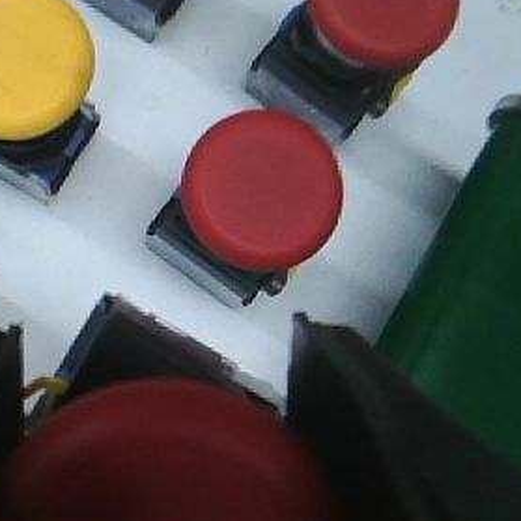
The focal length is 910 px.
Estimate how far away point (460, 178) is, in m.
0.297
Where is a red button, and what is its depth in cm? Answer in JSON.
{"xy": [260, 180], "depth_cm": 21.3}
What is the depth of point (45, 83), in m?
0.214
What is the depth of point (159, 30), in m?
0.300
